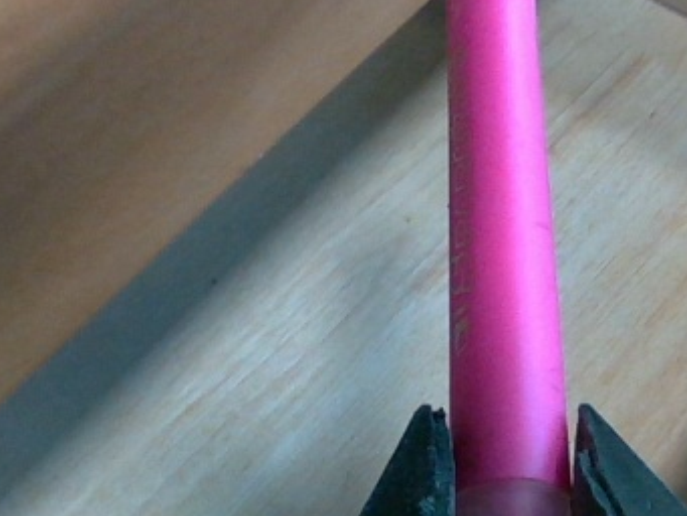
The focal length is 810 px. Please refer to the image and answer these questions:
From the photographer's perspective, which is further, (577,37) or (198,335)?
(577,37)

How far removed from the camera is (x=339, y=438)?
10.85 inches

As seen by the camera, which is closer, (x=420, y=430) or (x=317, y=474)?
(x=420, y=430)

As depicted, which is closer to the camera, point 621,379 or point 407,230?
point 621,379

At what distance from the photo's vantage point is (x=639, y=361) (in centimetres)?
27.5

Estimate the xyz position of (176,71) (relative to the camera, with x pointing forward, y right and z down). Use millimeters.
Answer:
(135, -27, -30)

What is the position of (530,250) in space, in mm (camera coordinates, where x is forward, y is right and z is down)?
(113, 27, -1)

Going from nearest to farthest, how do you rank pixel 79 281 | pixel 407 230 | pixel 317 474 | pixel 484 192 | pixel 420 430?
pixel 420 430, pixel 484 192, pixel 79 281, pixel 317 474, pixel 407 230

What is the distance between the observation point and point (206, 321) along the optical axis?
0.304 metres

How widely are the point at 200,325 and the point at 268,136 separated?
137mm

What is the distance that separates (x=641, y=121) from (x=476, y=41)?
0.213 m

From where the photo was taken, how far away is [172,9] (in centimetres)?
12.3

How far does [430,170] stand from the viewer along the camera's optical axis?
0.322 meters

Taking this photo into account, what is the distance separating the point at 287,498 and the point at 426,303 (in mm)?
85

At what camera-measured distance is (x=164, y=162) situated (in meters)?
0.153

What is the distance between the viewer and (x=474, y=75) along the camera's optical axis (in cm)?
13.1

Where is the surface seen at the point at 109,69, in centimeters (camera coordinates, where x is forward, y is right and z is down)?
(12.1, -3.4, -2.7)

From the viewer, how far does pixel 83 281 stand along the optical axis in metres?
0.162

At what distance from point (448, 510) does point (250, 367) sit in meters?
0.216

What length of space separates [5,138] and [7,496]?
198 mm

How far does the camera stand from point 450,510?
0.082 meters

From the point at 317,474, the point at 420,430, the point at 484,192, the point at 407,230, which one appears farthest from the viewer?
the point at 407,230
